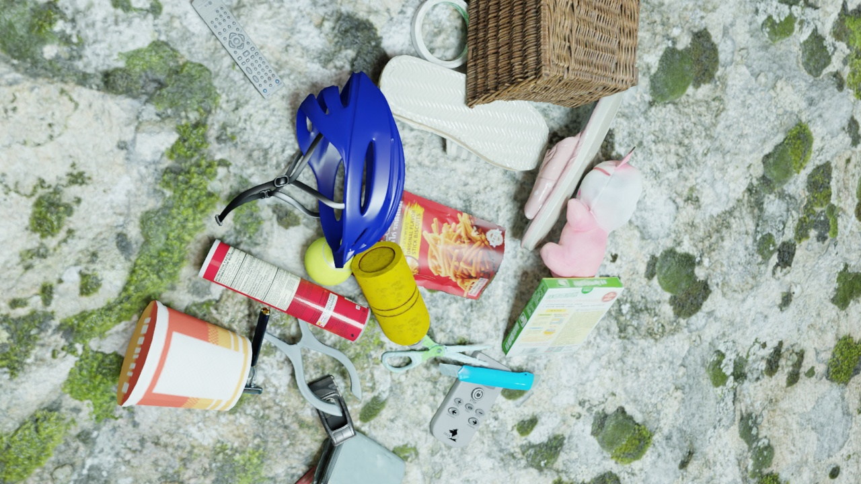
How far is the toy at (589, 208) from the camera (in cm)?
92.4
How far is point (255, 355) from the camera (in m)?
0.797
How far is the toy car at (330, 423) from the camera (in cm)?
85.8
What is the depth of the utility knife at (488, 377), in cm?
94.8
